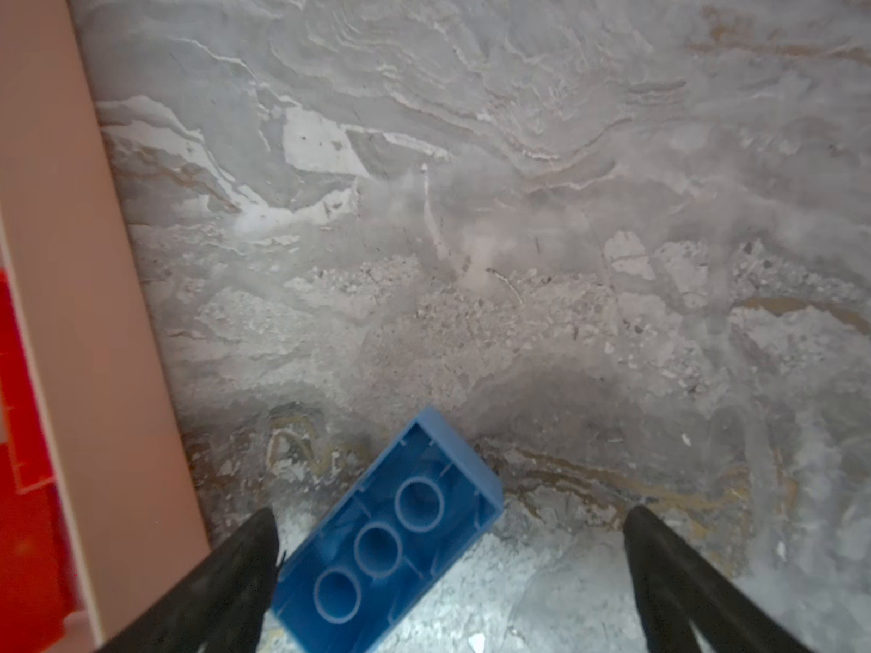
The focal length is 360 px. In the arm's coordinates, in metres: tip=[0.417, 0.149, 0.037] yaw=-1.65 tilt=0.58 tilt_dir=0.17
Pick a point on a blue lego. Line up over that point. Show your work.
Blue lego: at (423, 504)
Going straight down, the gripper lands at: (446, 526)
Offset right in the picture ~ -0.007 m
Offset up in the picture ~ 0.004 m
Picture right, in the arm's axes = (cos(yaw), sin(yaw)) = (cos(-1.65), sin(-1.65)) = (-0.079, -0.997)
Picture up, in the arm's axes = (-sin(yaw), cos(yaw)) = (0.997, -0.079)
Move = offset right * picture right + offset up * picture up = -0.007 * (-0.079, -0.997) + 0.004 * (0.997, -0.079) = (0.005, 0.007) m
Goal = tip + move = (0.417, 0.149) + (0.005, 0.007) = (0.422, 0.156) m
Length of the move = sqrt(0.005**2 + 0.007**2) = 0.009 m
Lined up to begin with (within 0.02 m)? 0.009 < 0.02, so yes
